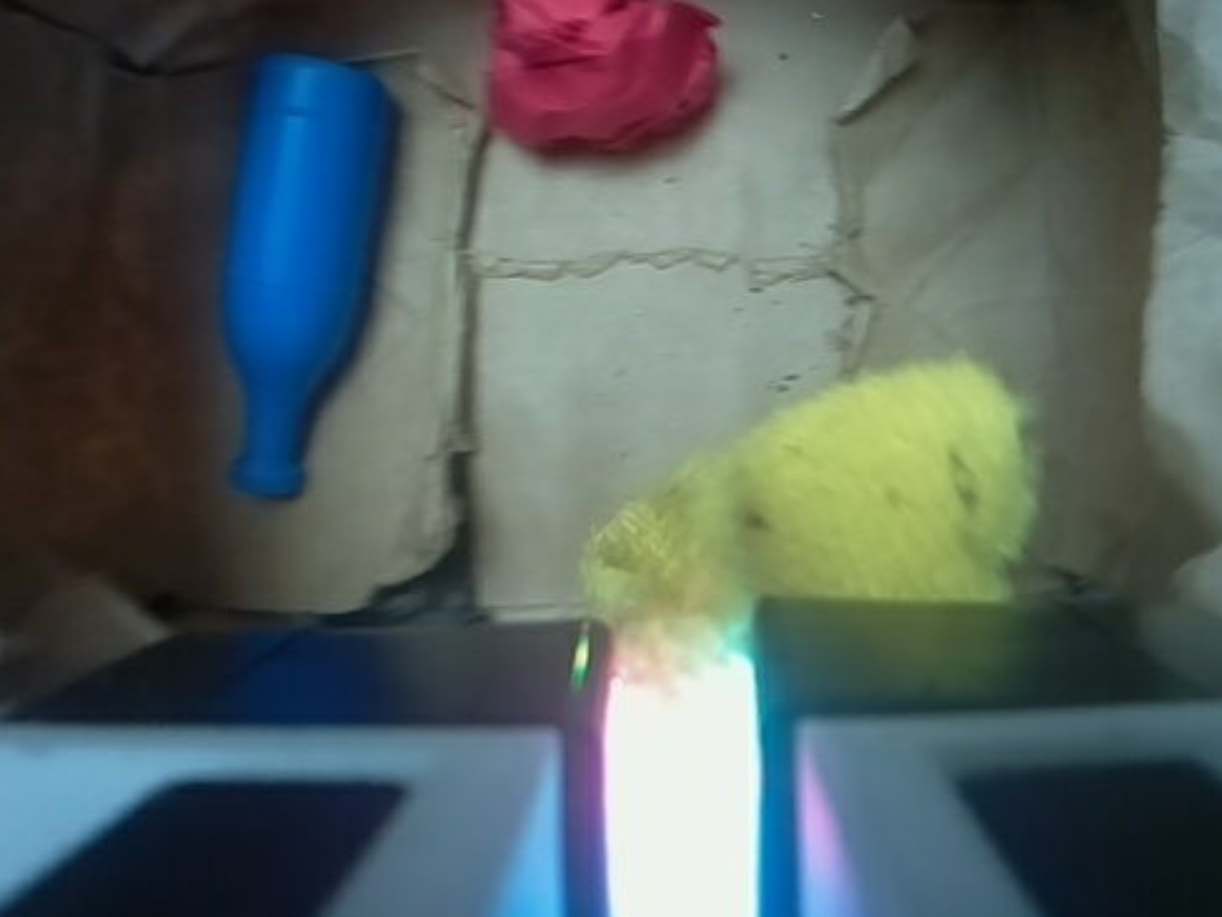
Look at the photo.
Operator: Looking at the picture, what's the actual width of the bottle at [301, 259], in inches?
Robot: Best guess: 1.4 in.
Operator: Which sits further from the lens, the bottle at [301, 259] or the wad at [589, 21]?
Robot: The bottle is the more distant one.
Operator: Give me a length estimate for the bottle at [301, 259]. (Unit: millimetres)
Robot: Estimated 115 mm.
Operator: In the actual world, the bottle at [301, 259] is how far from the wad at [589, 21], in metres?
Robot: It's about 0.094 m.
